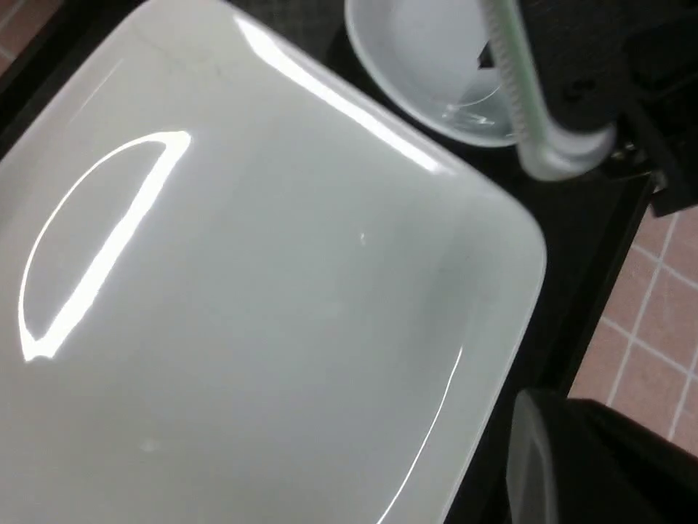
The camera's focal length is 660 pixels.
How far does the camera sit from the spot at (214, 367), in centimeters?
28.2 centimeters
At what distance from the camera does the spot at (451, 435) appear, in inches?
12.1 inches
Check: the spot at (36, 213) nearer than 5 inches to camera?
no
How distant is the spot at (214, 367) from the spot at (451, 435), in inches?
4.5 inches
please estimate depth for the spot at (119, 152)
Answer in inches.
11.4 inches
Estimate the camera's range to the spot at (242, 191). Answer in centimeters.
30.4 centimeters
